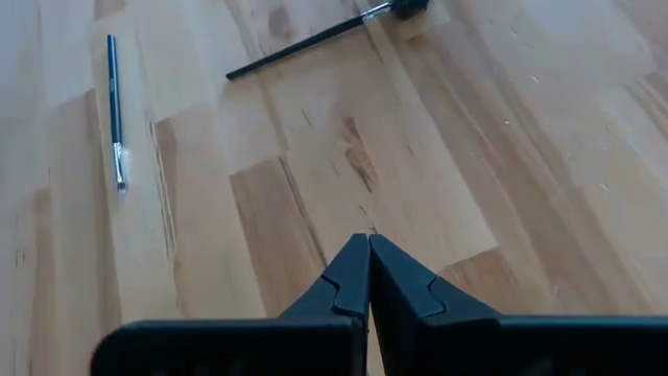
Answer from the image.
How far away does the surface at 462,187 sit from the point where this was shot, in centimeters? about 18.7 cm
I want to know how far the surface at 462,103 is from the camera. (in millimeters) about 203 mm
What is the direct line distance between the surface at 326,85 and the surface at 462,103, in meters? about 0.088 m
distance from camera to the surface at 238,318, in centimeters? about 18.7 cm
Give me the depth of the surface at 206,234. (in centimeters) about 20.7 cm
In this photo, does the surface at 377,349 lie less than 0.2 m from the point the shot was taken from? yep
